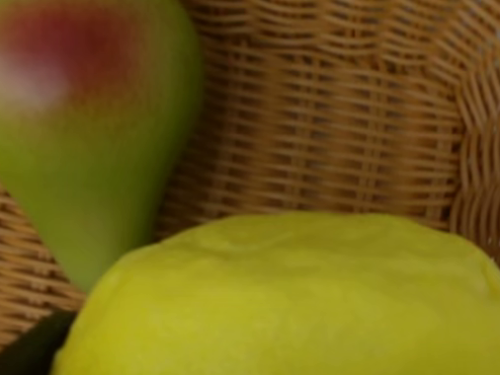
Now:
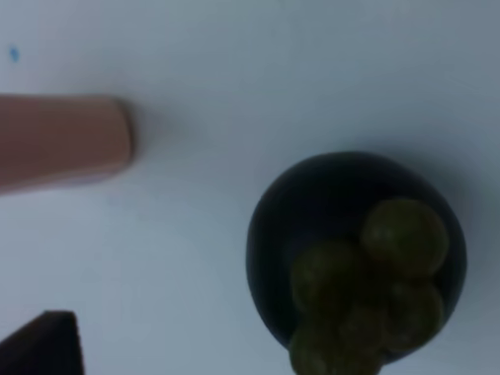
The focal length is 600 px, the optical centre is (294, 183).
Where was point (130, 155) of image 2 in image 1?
out of view
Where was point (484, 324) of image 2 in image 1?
out of view
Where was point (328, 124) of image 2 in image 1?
out of view
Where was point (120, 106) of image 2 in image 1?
out of view
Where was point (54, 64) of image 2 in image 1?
out of view
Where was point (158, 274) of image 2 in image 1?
out of view
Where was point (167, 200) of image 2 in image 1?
out of view
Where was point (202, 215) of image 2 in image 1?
out of view
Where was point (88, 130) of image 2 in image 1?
out of view
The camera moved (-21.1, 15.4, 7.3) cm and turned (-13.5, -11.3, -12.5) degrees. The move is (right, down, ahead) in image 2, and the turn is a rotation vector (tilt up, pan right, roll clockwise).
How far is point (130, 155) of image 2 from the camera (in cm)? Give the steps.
Match in image 1: out of view, so can't triangulate
Depth by eye: about 21.7 cm
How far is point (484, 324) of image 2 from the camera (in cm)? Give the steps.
Match in image 1: out of view, so can't triangulate
Depth by eye: about 20.2 cm
